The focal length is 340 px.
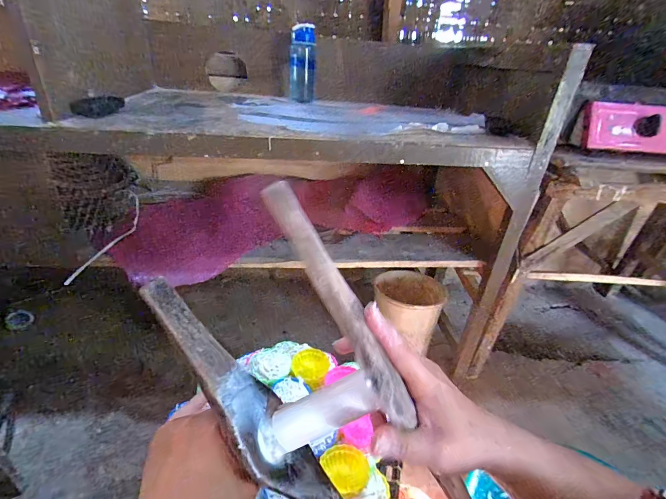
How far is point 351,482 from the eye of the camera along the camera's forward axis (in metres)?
0.418

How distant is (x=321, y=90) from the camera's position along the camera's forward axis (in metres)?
1.234

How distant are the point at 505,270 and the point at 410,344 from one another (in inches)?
14.20

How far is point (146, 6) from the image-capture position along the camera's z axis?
1076 mm

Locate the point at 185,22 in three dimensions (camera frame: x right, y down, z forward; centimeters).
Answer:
(-48.4, -74.4, 112.6)

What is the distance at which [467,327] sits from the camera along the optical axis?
101.4cm

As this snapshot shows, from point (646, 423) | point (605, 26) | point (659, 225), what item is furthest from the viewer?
point (659, 225)

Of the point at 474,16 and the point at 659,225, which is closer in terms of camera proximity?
the point at 474,16

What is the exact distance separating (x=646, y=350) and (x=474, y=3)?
1.389 metres

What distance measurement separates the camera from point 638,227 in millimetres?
1381

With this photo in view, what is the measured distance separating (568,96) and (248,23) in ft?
3.253

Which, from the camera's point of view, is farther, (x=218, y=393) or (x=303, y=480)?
(x=303, y=480)

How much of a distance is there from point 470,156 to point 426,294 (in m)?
0.508

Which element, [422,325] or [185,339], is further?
[422,325]

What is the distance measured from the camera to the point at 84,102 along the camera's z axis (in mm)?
645

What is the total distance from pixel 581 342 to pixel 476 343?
2.685 ft

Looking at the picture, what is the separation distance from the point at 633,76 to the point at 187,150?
52.72 inches

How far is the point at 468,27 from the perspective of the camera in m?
1.152

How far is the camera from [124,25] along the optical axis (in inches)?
43.01

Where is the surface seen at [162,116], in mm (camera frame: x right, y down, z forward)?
(-343, -268, 692)

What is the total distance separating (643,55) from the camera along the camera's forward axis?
1.081m

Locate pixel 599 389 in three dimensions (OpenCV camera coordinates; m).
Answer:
(0.827, 0.435, 1.065)

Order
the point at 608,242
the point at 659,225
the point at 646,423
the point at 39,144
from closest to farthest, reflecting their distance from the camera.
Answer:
the point at 39,144 → the point at 646,423 → the point at 659,225 → the point at 608,242
